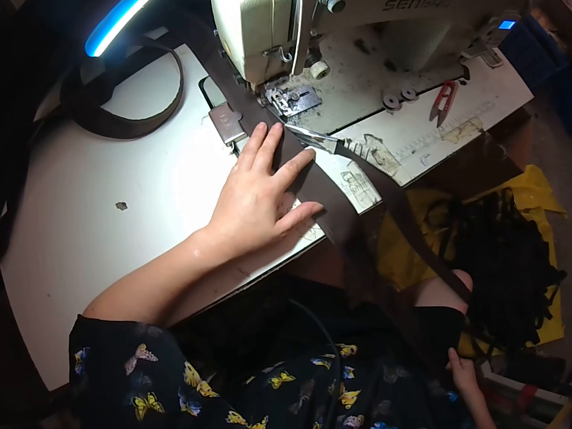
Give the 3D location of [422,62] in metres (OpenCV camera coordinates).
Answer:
(0.225, -0.261, 0.383)

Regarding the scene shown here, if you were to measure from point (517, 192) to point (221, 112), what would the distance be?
5.217 ft

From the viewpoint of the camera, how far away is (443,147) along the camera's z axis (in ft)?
1.26

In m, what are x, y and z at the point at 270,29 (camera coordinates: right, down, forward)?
(-0.017, -0.156, 0.199)

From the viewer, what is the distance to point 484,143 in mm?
758

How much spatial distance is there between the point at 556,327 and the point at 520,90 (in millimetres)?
1666

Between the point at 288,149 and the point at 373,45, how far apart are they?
265 mm

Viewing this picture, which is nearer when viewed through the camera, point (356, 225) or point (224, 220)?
point (224, 220)

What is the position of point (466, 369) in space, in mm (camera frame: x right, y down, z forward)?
(382, 345, 445)

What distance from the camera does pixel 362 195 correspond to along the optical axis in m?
0.36

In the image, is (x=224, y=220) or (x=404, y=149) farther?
(x=404, y=149)

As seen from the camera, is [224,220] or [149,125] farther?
[149,125]

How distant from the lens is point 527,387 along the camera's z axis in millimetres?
613

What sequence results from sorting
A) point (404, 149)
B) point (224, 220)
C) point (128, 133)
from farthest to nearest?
point (404, 149)
point (128, 133)
point (224, 220)

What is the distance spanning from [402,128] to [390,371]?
35.0 centimetres

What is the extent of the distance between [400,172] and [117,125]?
0.41 m

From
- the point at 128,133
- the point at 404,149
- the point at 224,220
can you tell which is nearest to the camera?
the point at 224,220

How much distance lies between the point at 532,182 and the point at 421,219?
976mm

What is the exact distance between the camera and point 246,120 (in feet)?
1.20

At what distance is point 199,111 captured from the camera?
37.6 cm

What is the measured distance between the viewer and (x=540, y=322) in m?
1.03

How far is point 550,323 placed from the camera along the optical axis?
102.9 centimetres

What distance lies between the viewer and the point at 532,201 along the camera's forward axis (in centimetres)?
115.6
